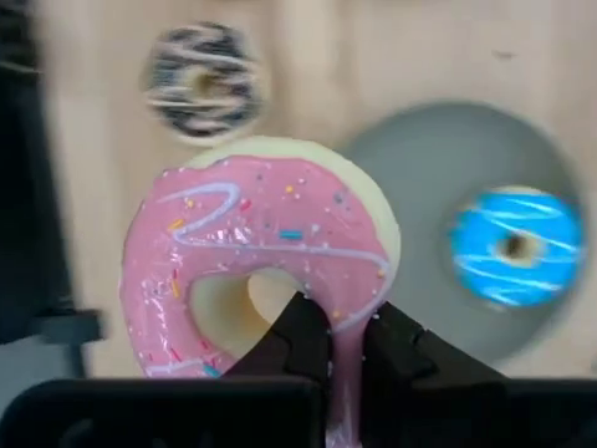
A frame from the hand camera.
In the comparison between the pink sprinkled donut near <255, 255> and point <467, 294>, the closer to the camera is the pink sprinkled donut near <255, 255>.
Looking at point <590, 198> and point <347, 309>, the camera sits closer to point <347, 309>.
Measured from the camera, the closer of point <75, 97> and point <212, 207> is point <212, 207>.
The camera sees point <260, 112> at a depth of 30 centimeters.
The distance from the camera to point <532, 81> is 28 centimeters.
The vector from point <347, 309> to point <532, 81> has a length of 28 centimeters.
